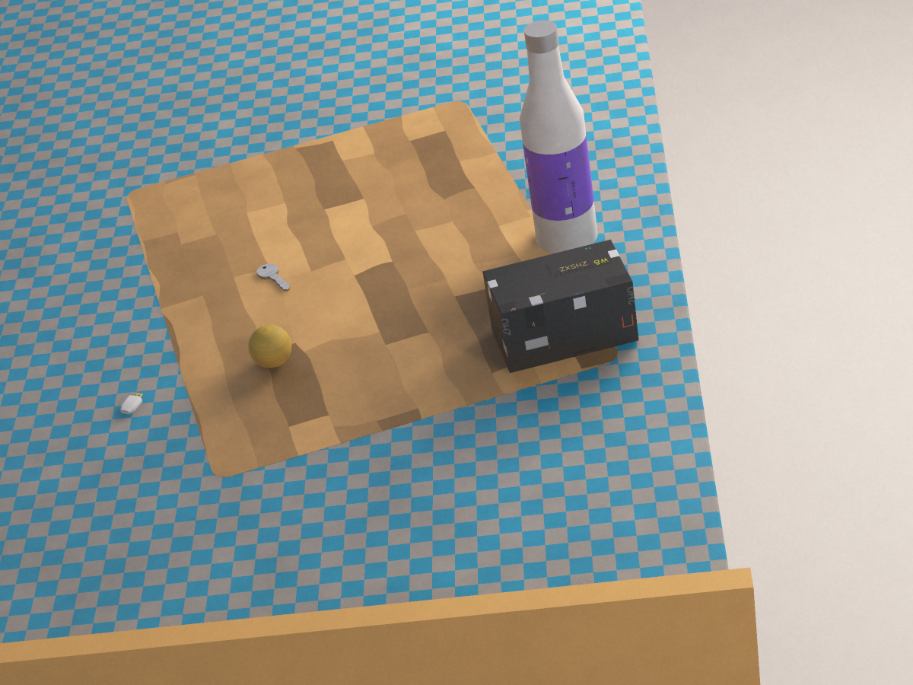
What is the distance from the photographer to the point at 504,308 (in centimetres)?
181.0

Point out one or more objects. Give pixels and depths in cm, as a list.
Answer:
- bottle (555,148): 190.5 cm
- plug (132,403): 187.8 cm

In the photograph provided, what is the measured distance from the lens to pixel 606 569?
1638 mm

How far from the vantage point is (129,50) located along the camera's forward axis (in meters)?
2.418

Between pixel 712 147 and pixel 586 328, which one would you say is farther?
pixel 712 147

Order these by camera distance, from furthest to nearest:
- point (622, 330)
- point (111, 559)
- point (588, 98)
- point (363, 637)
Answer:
point (588, 98) → point (622, 330) → point (111, 559) → point (363, 637)

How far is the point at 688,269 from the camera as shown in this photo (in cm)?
307.5

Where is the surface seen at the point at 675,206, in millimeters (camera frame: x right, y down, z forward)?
(340, -211, 3206)

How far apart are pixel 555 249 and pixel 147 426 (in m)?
0.425

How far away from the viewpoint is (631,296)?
1.828 metres

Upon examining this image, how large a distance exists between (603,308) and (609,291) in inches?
0.71

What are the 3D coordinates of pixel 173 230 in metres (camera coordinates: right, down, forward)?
(-0.289, -0.114, 2.104)

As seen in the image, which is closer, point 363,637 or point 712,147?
point 363,637

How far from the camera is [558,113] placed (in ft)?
6.199

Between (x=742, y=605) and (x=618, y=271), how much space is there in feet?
1.453

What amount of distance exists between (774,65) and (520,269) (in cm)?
175.5

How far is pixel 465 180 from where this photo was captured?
210.4cm

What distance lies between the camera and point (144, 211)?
2.141 m
